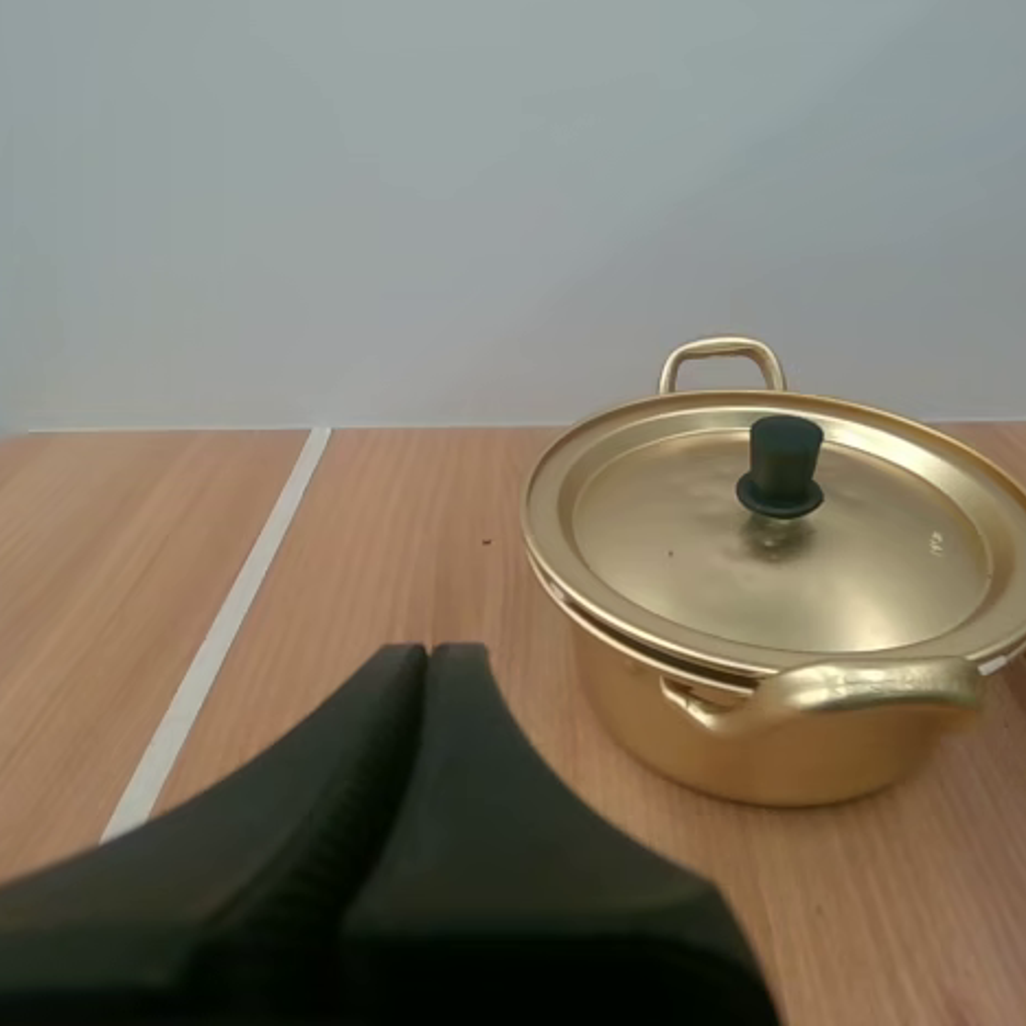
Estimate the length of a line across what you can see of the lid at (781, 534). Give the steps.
Real span: about 16.8 cm
Edge pixels: (571, 431), (1015, 650)
Span in the image = sqrt((1015 - 571)^2 + (650 - 431)^2) = 495 px
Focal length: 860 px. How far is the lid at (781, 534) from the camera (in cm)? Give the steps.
Distance from the camera = focal length * real span / span in the image = 860 * 16.8 / 495 = 29.2 cm
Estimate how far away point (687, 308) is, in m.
0.46
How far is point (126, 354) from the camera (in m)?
0.48
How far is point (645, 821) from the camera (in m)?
0.27
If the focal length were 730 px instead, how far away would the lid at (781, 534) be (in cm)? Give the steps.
Distance from the camera = focal length * real span / span in the image = 730 * 16.8 / 495 = 24.8 cm
